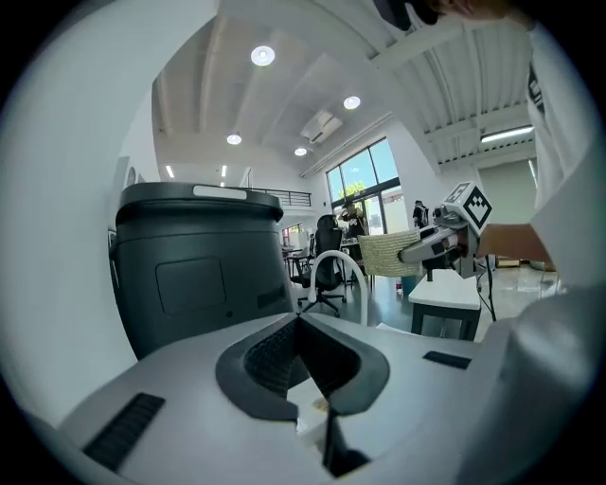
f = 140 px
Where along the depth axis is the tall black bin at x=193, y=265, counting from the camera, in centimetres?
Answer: 28.4
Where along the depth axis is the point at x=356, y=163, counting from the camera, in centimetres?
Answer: 512.5
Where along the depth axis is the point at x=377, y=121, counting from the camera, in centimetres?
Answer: 347.0
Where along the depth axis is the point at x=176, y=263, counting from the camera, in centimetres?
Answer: 25.7
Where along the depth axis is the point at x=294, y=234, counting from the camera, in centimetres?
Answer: 600.7
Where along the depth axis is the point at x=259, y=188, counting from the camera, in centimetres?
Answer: 576.0
